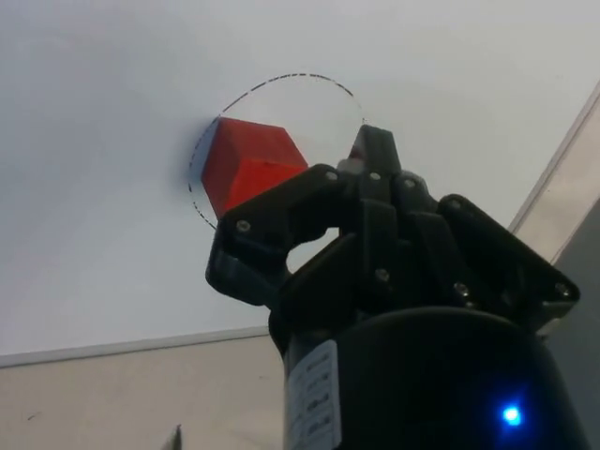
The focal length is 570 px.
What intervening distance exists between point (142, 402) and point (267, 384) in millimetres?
138

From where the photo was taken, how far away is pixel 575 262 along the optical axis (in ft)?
2.186

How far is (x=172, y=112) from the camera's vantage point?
0.370 meters

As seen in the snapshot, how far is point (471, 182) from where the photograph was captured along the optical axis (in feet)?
1.733

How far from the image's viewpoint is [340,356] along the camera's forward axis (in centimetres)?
11.1

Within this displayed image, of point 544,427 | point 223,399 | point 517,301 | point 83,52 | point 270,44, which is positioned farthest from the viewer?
point 223,399

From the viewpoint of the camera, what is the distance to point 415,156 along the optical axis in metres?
0.478

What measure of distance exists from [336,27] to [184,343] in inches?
12.28

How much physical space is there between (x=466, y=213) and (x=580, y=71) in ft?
1.242

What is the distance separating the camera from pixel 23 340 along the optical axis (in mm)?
455

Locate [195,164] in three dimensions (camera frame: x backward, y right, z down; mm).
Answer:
(-404, -75, -50)

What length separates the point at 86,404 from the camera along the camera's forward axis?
544 mm

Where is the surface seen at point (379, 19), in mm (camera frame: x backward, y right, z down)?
(-381, 51, -143)

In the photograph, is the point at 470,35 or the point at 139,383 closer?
the point at 470,35

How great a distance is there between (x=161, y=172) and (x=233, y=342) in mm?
224

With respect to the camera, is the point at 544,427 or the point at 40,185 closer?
the point at 544,427

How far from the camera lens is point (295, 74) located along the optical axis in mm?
385

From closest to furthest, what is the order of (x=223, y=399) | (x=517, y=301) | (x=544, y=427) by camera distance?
(x=544, y=427)
(x=517, y=301)
(x=223, y=399)

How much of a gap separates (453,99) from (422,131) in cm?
3.3

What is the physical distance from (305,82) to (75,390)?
0.349 metres

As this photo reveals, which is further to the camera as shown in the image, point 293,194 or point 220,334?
point 220,334

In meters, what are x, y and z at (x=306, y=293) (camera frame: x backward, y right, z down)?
(-0.135, 0.001, 0.014)

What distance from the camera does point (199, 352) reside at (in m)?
0.553
